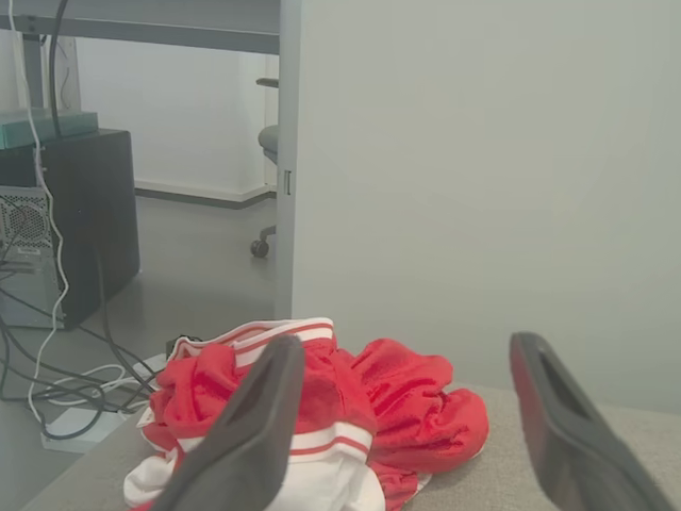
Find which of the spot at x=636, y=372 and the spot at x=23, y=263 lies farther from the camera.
The spot at x=23, y=263.
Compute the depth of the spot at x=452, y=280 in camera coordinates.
0.762 metres.
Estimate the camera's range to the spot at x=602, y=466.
0.066 metres.
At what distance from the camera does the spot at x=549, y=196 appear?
0.694 metres.
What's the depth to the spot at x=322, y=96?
0.756 metres.
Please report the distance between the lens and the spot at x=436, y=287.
0.772 metres.
